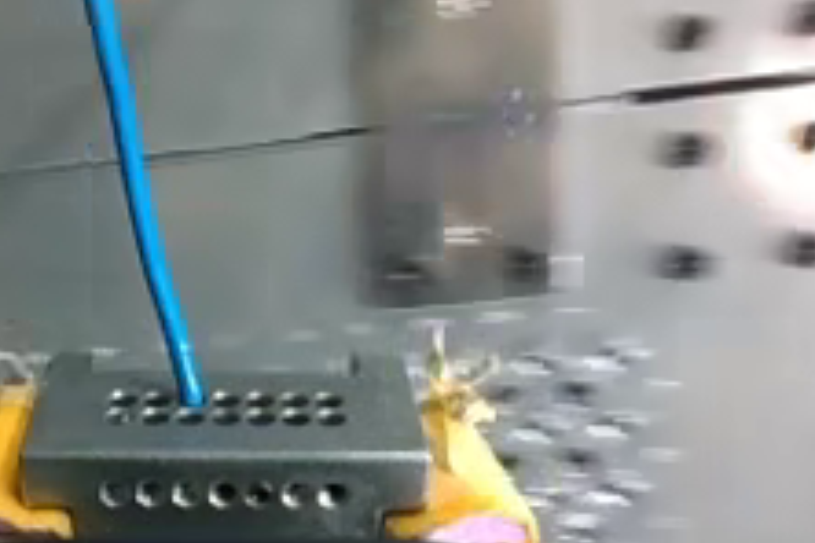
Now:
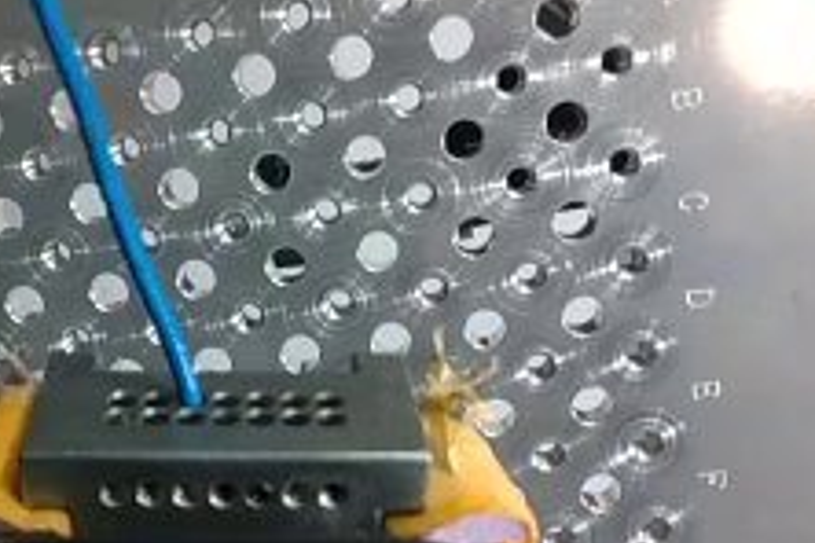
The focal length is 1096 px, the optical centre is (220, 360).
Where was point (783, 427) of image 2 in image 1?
out of view
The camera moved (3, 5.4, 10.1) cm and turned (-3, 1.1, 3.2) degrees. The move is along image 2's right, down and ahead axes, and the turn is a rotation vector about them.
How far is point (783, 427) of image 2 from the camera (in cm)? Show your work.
Match in image 1: out of view, so can't triangulate
Depth by eye ~ 23.4 cm
